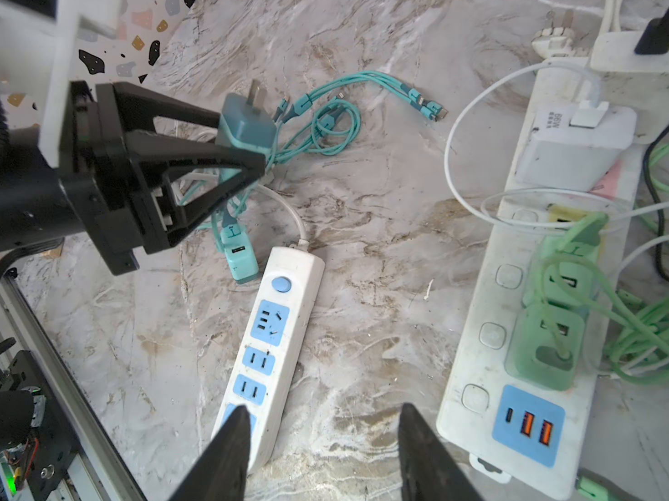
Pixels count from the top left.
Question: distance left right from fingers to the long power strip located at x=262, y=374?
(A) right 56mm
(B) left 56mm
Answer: B

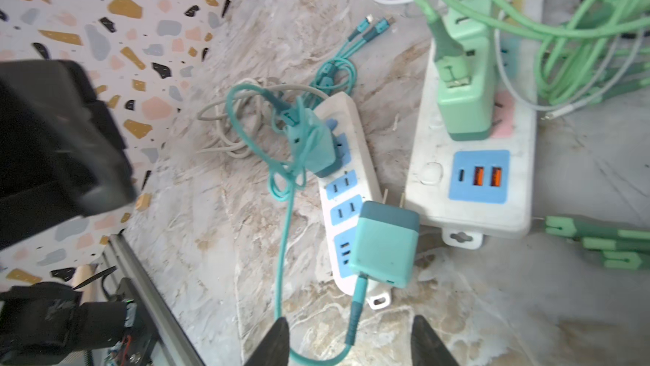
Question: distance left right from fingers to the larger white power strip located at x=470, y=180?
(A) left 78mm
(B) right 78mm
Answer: B

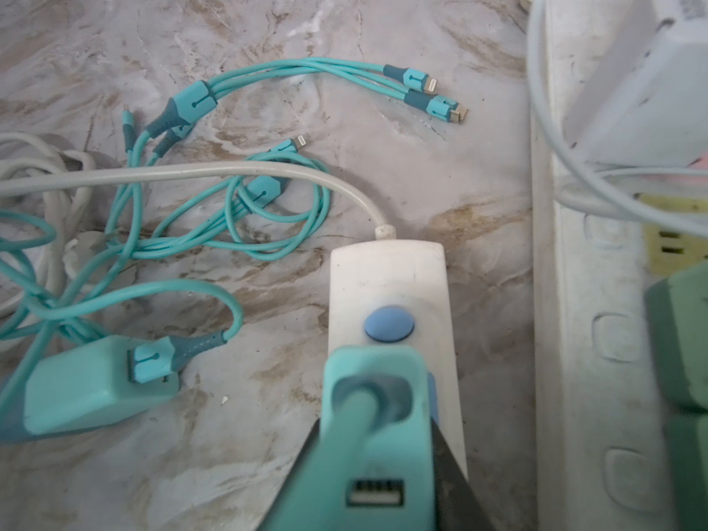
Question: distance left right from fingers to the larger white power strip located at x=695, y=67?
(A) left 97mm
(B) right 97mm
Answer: B

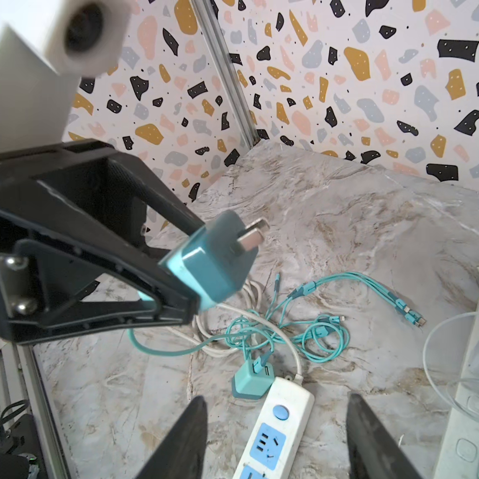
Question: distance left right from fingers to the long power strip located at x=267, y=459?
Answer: left 12mm

